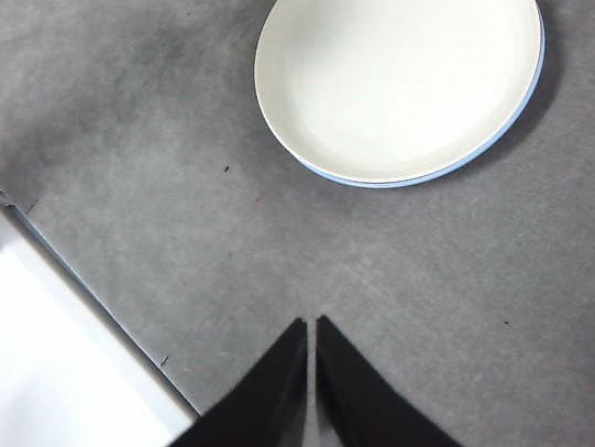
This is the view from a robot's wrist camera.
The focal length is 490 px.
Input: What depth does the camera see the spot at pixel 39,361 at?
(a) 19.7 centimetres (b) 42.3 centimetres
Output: b
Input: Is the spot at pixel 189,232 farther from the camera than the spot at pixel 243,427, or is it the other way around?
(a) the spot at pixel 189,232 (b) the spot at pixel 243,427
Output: a
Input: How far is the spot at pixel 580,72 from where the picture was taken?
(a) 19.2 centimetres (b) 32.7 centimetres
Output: b
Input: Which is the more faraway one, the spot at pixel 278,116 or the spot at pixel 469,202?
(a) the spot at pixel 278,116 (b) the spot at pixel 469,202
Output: a
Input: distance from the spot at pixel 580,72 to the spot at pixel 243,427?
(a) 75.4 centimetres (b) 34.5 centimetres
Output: b
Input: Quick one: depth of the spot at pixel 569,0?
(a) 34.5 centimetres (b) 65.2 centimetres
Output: a
